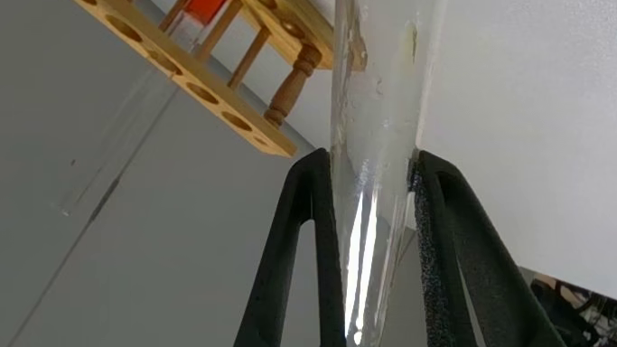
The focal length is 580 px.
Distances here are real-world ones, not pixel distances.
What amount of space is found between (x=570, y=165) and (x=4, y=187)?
0.45 metres

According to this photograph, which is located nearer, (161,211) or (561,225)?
(561,225)

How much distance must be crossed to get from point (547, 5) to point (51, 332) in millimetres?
505

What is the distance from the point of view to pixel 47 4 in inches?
19.41

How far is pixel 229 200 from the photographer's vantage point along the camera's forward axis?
64.6cm

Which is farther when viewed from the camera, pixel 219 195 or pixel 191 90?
pixel 219 195

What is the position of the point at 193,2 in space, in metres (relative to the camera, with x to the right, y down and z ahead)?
(-0.066, -0.099, 0.341)

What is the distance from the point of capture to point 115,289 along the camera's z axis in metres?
0.58

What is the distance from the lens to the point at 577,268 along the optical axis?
576mm

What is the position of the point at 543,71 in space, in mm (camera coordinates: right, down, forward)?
(124, -54, 305)

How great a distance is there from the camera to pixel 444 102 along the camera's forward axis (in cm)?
40.5

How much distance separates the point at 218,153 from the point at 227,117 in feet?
0.82

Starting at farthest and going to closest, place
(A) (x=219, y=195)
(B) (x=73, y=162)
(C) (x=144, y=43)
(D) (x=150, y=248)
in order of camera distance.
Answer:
(A) (x=219, y=195)
(D) (x=150, y=248)
(B) (x=73, y=162)
(C) (x=144, y=43)

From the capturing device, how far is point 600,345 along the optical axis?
9.681 ft

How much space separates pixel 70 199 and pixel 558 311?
7.462 feet

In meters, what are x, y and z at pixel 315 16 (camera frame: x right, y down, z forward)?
(0.005, -0.101, 0.380)

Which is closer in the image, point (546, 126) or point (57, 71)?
point (546, 126)

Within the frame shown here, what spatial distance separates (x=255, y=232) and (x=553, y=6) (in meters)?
0.47

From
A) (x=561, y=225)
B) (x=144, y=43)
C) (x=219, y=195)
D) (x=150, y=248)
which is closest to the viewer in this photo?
(x=144, y=43)

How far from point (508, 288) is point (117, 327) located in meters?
0.56

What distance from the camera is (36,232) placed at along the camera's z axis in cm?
52.5

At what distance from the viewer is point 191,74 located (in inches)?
13.10

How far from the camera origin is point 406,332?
86.7 cm
